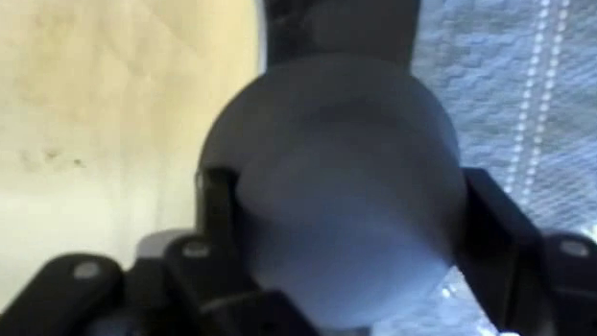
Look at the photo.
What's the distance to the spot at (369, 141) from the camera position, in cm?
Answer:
15.0 centimeters
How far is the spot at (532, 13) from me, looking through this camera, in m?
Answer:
0.346 meters
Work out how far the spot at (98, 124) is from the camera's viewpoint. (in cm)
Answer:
35.5 centimeters
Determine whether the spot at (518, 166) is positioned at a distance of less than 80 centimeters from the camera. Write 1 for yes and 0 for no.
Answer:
1
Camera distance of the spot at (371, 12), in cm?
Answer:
35.2 centimeters
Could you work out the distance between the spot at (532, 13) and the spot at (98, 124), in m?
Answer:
0.219 meters
